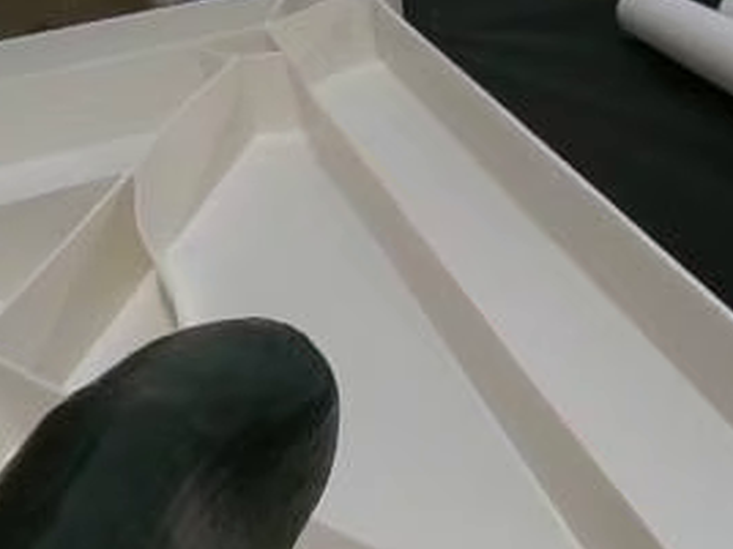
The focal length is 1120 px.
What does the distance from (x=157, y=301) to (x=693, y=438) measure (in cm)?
17.4

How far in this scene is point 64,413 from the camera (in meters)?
0.080

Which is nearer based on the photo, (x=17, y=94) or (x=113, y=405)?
(x=113, y=405)

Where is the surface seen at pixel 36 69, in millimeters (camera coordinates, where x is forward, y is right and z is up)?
(435, -118, 75)

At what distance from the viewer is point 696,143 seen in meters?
0.405

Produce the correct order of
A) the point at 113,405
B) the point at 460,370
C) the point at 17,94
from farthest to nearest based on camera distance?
1. the point at 17,94
2. the point at 460,370
3. the point at 113,405

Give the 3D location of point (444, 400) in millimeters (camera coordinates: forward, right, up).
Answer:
(285, 20, -32)

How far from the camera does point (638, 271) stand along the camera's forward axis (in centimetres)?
28.5

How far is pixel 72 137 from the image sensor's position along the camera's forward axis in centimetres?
43.0

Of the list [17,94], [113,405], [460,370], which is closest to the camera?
[113,405]

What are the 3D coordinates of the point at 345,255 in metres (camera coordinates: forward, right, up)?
(0.354, -0.006, 0.006)

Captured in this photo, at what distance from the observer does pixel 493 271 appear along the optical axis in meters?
0.319

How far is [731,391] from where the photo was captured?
0.249 m

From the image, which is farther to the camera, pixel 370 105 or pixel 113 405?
pixel 370 105

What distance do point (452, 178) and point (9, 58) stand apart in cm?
17.6

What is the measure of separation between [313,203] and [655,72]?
7.00 inches

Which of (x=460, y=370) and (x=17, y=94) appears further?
(x=17, y=94)

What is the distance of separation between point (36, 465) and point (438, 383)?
0.727 feet

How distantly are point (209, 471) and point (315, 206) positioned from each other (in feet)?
1.011

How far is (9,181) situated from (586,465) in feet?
0.832

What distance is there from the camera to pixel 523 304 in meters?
0.303

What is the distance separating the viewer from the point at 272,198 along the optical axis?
15.53 inches

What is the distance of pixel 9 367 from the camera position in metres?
0.290
